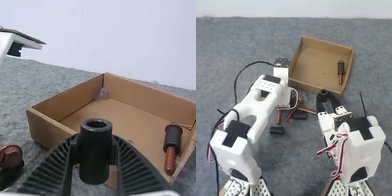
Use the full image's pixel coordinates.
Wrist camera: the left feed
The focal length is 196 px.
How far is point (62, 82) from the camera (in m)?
0.38
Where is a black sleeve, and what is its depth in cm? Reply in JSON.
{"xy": [95, 150], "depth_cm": 11.2}
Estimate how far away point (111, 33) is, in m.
0.41
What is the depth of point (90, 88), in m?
0.29
